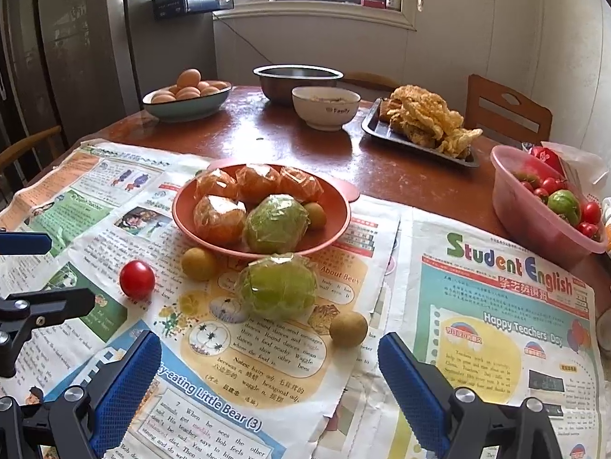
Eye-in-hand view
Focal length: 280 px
Jaw opening for the small yellow-brown fruit near (x=347, y=330)?
A: 2 inches B: 1 inch
=> B
Distance of the small yellow-brown fruit near (x=347, y=330) from the lens?
A: 3 inches B: 7 inches
=> B
